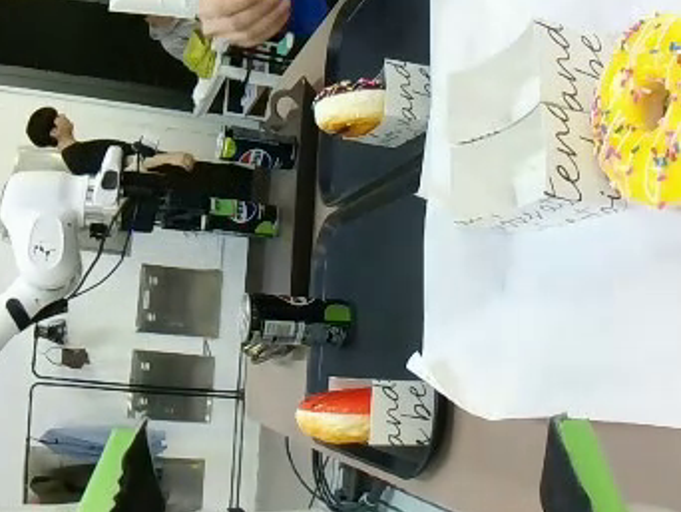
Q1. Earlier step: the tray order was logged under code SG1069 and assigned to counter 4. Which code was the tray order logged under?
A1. The tray order was logged under code SG1069.

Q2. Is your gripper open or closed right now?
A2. My gripper is open.

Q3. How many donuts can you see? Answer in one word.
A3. Three

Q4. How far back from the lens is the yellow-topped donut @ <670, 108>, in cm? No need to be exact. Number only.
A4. 29

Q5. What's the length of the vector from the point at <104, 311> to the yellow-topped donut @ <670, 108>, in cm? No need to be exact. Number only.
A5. 330

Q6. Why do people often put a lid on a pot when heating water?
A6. A lid keeps the heat in, so the water boils faster.

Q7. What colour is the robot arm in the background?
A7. The robot arm in the background is white.

